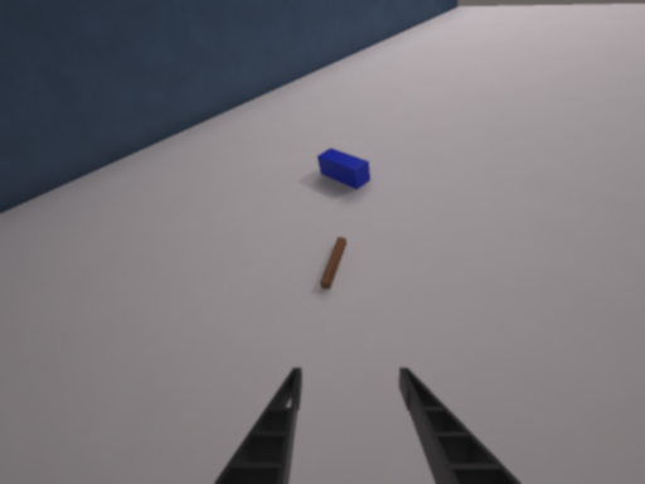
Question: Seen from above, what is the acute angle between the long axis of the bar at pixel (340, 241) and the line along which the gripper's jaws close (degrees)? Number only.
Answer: 73

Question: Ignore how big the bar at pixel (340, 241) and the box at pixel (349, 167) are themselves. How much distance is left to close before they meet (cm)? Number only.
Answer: 12

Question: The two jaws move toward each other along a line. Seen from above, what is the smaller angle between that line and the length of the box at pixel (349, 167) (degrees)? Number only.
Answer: 47

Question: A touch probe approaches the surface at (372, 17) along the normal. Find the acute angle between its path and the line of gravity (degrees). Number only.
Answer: 90

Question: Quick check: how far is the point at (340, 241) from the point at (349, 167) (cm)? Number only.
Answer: 14

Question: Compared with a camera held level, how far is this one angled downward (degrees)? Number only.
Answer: 42

